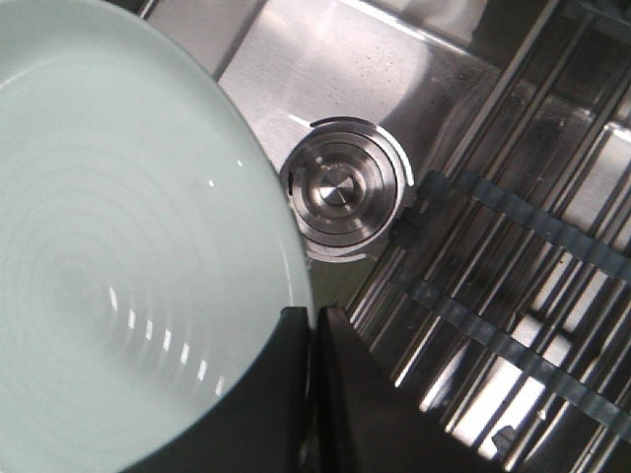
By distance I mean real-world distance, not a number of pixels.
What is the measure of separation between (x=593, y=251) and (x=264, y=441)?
26.0 centimetres

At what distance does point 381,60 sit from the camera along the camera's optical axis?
17.94 inches

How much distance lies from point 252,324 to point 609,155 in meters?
0.32

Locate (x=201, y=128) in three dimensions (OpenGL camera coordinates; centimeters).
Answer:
(-3.5, 2.8, -14.7)

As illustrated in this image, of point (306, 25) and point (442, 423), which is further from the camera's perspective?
point (306, 25)

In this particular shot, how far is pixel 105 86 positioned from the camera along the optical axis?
15.3 cm

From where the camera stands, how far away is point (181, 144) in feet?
0.49

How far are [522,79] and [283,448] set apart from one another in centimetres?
31.0

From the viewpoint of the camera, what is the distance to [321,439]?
0.10 m

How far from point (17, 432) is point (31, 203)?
0.08 m

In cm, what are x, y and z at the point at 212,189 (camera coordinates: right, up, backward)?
(-3.2, 1.0, -14.8)

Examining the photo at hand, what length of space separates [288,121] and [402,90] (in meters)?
0.11

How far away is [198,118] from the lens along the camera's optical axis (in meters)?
0.15

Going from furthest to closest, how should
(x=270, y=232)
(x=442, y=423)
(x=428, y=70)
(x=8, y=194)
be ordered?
(x=428, y=70), (x=442, y=423), (x=8, y=194), (x=270, y=232)

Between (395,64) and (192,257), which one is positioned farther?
(395,64)

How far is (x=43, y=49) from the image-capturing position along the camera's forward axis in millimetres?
155

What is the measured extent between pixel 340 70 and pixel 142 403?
376 mm

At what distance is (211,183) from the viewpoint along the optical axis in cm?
14.8

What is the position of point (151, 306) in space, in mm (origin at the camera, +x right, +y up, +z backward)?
(-54, -28, -158)

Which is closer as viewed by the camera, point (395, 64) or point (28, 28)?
point (28, 28)

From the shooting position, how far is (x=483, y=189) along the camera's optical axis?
0.28m

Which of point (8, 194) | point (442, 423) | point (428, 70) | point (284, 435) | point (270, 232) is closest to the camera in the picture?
point (284, 435)

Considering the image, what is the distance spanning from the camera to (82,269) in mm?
164
